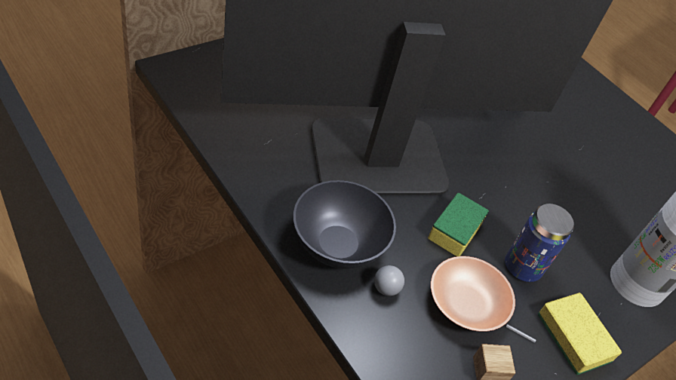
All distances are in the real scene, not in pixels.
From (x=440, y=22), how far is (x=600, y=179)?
473 mm

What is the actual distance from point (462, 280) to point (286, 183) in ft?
1.024

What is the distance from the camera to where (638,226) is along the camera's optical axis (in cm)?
113.9

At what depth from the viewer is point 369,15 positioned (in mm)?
907

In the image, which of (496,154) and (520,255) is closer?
(520,255)

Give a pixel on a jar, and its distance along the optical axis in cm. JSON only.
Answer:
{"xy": [539, 242], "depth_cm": 94.8}

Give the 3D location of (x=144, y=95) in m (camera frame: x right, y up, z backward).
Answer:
(-0.365, 0.179, -1.266)

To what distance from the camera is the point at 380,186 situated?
1.084 metres

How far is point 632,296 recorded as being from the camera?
1022mm

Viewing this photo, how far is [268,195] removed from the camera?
41.15 inches

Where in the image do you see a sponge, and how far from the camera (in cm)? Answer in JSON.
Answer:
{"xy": [579, 333], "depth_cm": 93.8}

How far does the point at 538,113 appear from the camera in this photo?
1291 mm

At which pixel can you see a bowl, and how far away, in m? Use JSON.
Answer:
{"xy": [472, 293], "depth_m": 0.985}

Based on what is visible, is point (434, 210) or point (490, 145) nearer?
point (434, 210)

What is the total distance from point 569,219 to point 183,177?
87.9cm

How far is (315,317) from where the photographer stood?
36.26 inches

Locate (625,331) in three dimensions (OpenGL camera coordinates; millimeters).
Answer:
(425, -209, -993)

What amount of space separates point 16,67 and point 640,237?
1874mm

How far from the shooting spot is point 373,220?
3.334ft

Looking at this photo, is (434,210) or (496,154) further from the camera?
(496,154)
